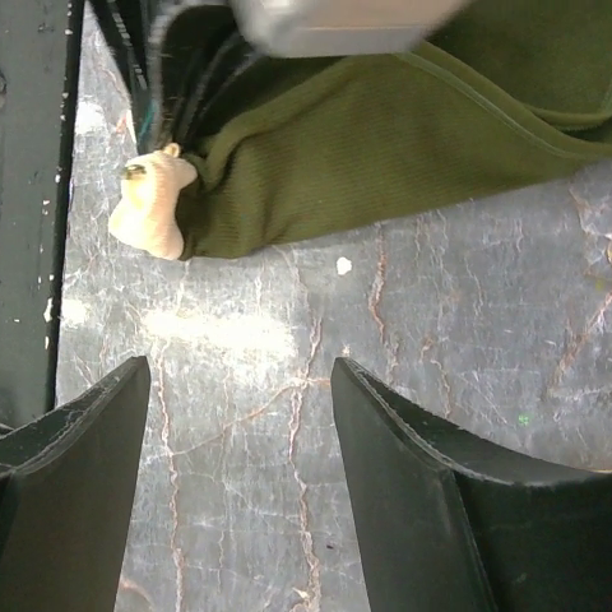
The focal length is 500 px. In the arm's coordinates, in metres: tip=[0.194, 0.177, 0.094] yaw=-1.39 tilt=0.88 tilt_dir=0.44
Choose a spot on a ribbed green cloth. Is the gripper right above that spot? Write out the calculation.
Ribbed green cloth: at (510, 101)
Where the gripper would land: (296, 347)
Gap right in the image ≈ 0.083 m
Gap up in the image ≈ 0.091 m
Image right, in the arm's axes = (cos(yaw), sin(yaw)) = (cos(-1.39), sin(-1.39)) = (0.180, -0.984)
Image up, in the arm's axes = (-sin(yaw), cos(yaw)) = (0.984, 0.180)
Move = gap right × image right + gap up × image up = 0.083 × (0.180, -0.984) + 0.091 × (0.984, 0.180) = (0.104, -0.065) m
Goal = tip + move = (0.194, 0.177) + (0.104, -0.065) = (0.298, 0.112) m
Length of the move = √(0.104² + (-0.065)²) = 0.123 m
Lined up (within 0.02 m)? 0.123 ≥ 0.02, so no
